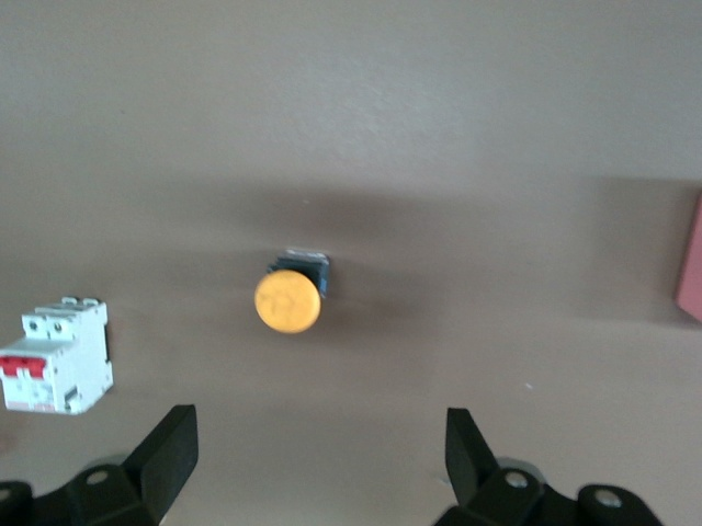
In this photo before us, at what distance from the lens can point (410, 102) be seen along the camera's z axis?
11.83 inches

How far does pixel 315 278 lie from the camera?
0.295 meters

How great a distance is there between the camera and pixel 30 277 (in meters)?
0.334

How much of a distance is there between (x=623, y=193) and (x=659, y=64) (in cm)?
9.0

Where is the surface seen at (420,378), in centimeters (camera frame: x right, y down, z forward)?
(5.6, 9.5, 35.3)

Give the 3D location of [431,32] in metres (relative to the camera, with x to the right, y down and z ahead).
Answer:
(0.053, -0.160, 0.289)

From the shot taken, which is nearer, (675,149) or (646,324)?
(675,149)

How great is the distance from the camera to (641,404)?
35.7 cm

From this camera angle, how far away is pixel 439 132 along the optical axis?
30.5 cm

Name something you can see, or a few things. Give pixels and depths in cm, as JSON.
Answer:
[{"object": "button", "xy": [289, 299], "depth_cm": 25.6}]

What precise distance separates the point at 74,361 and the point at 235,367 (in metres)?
0.115

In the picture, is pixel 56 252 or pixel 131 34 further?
pixel 56 252

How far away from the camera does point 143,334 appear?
1.133 ft

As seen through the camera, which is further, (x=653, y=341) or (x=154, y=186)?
(x=653, y=341)

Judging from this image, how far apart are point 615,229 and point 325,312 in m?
0.233

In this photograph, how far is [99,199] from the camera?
0.319 metres

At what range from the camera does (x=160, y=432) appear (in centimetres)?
12.8

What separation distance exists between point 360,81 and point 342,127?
0.110ft
